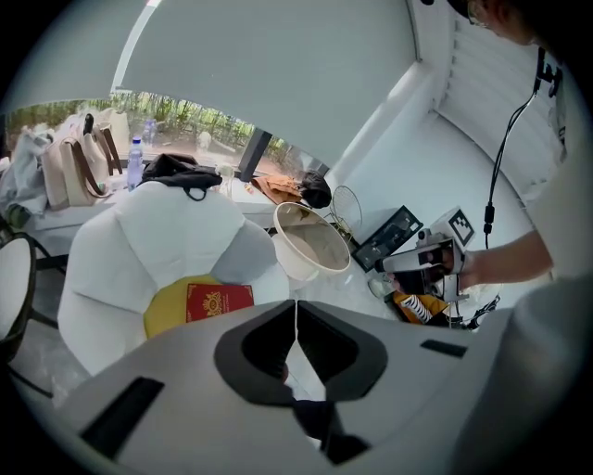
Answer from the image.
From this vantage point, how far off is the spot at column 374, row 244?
72.3 inches, roughly.
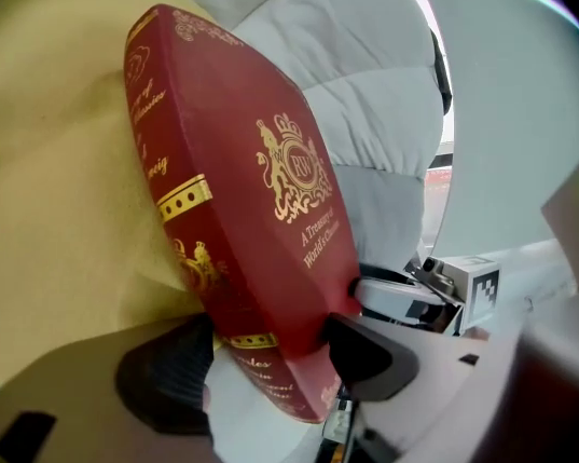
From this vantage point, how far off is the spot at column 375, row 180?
10.7 inches, roughly.
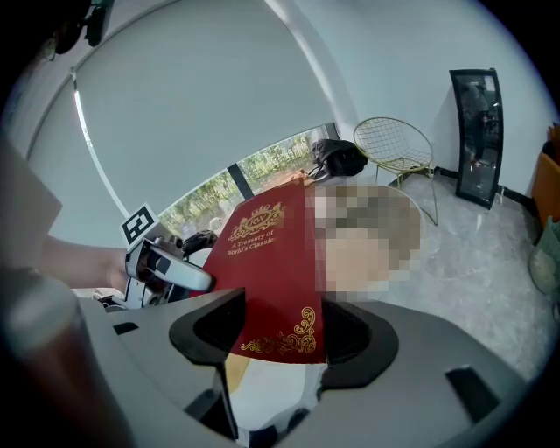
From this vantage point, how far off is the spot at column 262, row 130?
28.8 inches, roughly.
